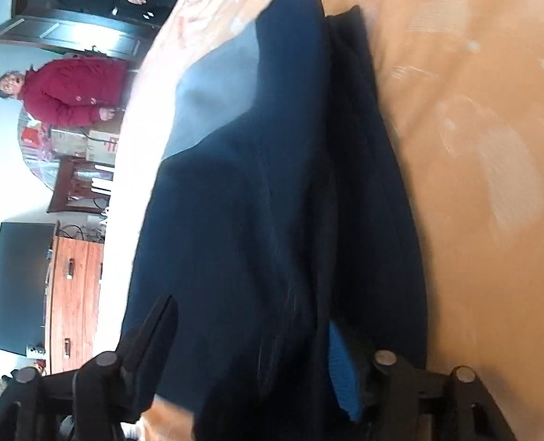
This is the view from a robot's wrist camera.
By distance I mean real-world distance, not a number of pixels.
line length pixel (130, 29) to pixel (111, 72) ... 1.62 metres
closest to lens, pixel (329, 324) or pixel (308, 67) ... Pixel (329, 324)
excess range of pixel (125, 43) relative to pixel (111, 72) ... 0.77 metres
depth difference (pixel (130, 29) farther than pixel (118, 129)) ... 0.75 metres
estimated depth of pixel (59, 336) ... 1.15 metres
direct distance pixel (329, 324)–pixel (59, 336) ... 1.67 metres
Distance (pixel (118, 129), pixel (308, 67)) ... 1.84 metres
